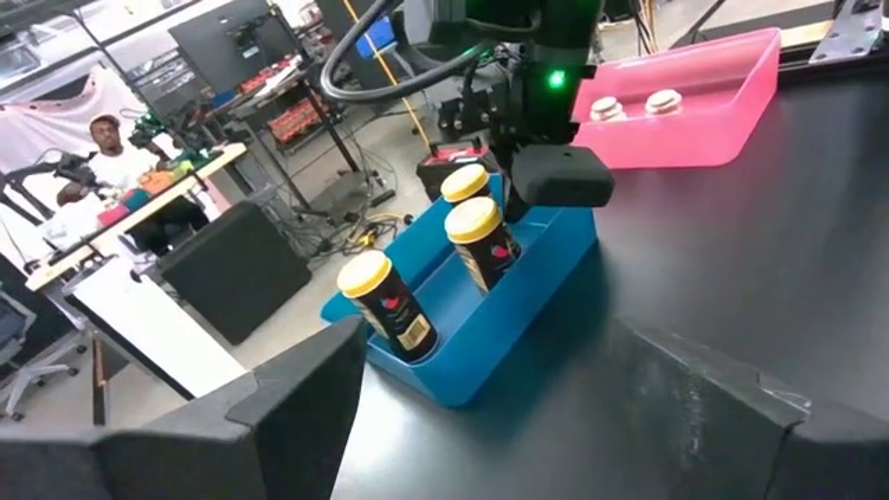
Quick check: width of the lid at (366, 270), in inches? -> about 2.0 in
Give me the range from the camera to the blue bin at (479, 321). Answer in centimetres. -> about 35.8 cm
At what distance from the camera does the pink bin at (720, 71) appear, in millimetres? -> about 557 mm
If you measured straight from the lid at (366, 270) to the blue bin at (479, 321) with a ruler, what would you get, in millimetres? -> about 112 mm
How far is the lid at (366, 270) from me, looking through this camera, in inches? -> about 15.6 in
